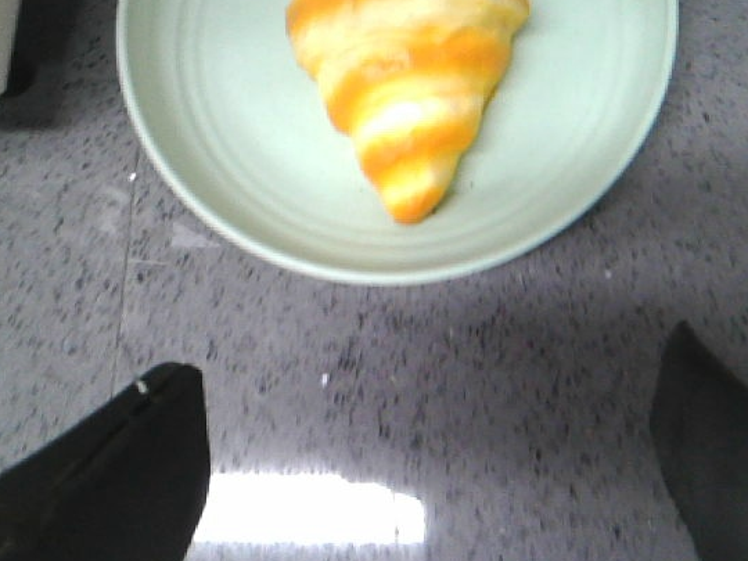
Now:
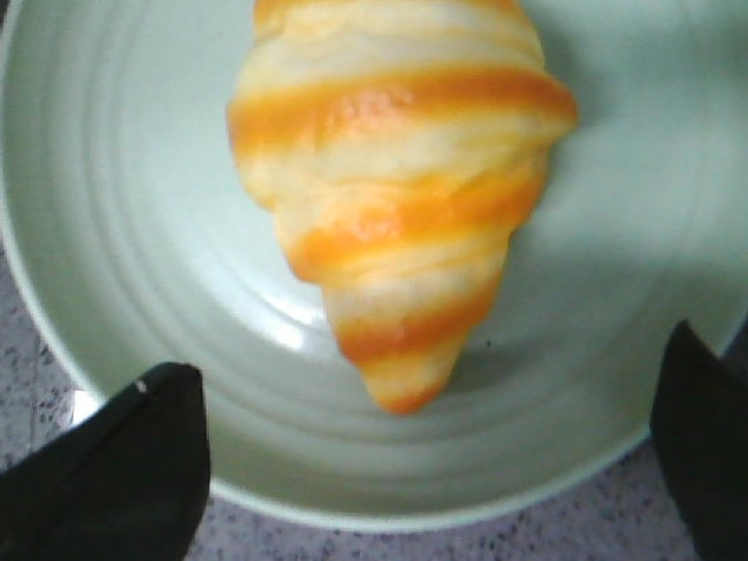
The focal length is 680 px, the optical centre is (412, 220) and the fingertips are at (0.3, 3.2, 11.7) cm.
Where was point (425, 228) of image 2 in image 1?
[427, 64]
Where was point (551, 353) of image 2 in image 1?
[515, 188]
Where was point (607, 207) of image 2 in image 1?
[554, 86]
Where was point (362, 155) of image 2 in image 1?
[384, 11]
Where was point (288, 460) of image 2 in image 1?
[329, 255]
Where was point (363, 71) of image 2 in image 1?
out of view
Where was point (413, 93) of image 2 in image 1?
out of view
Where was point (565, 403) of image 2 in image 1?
[522, 219]
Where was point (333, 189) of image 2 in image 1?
[363, 39]
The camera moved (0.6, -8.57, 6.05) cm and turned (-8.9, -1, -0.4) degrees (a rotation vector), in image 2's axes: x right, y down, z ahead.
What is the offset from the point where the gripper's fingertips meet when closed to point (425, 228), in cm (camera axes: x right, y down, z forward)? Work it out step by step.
In image 1: (427, 64)
Lens distortion: small
With the camera's turn undone = (427, 64) rotated by (8.9, 1, 0.4) degrees = (441, -52)
Shift in y = -52 - 228 = -280 px
Pixels from centre = -52 - 220 = -272 px
Depth = (focal length · move down - pixels from centre · move ahead) / shift = (680 · (-8.57) - (-272) · 6.05) / (-280) = (-5827.6 - (-1645.6)) / (-280) = -4182 / (-280) = 14.9 cm
Right of the camera = (x - centre x) · depth / focal length = (425 - 412) · 14.9 / 680 = 0.3 cm
Down from the camera = (y - centre y) · depth / focal length = (228 - 220) · 14.9 / 680 = 0.2 cm
From the fingertips = (right, down, depth) - fingertips = (0.3, 0.2, 14.9) - (0.3, 3.2, 11.7) = (0.0, -3.0, 3.2) cm
Would closing now pinch that exact spot? no
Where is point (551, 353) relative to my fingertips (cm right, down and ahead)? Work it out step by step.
In image 1: (515, 188)
Lens distortion: small
With the camera's turn undone = (515, 188) rotated by (8.9, 1, 0.4) degrees = (530, 81)
Shift in y = 81 - 353 = -272 px
Pixels from centre = 81 - 220 = -139 px
Depth = (focal length · move down - pixels from centre · move ahead) / shift = (680 · (-8.57) - (-139) · 6.05) / (-272) = (-5827.6 - (-840.95)) / (-272) = -4986.65 / (-272) = 18.3 cm
Right of the camera = (x - centre x) · depth / focal length = (551 - 412) · 18.3 / 680 = 3.7 cm
Down from the camera = (y - centre y) · depth / focal length = (353 - 220) · 18.3 / 680 = 3.6 cm
From the fingertips = (right, down, depth) - fingertips = (3.7, 3.6, 18.3) - (0.3, 3.2, 11.7) = (3.4, 0.4, 6.6) cm
Would closing now pinch that exact spot? no
